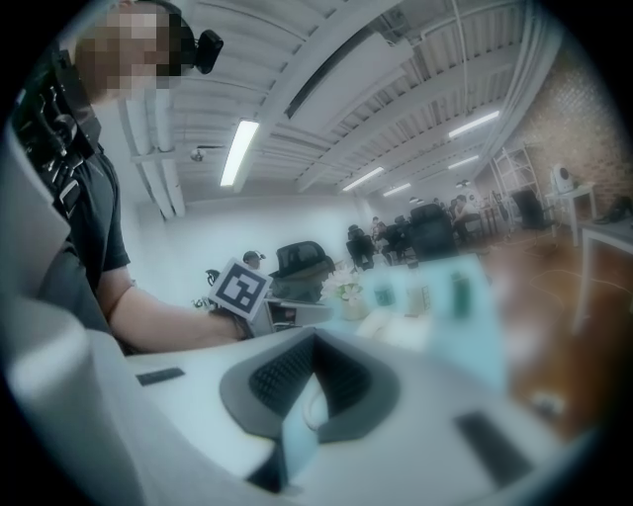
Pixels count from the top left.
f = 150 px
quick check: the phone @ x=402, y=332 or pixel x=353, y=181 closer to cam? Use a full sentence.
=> Looking at the phone @ x=402, y=332 and pixel x=353, y=181, the camera sits closer to the phone @ x=402, y=332.
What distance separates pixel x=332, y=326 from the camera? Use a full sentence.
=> The distance from the camera to pixel x=332, y=326 is 0.54 metres.
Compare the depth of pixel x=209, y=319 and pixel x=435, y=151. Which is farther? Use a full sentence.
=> Of pixel x=209, y=319 and pixel x=435, y=151, the camera is farther from pixel x=435, y=151.
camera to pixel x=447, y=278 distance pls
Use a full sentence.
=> Seen from the camera, pixel x=447, y=278 lies at a depth of 0.54 metres.
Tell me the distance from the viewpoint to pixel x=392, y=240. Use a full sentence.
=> Looking through the camera, pixel x=392, y=240 is about 3.30 metres away.
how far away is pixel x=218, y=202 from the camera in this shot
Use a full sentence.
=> In this image, the depth of pixel x=218, y=202 is roughly 2.60 metres.
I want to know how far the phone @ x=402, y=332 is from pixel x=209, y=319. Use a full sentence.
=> Going straight from the phone @ x=402, y=332 to pixel x=209, y=319 covers 0.38 metres.
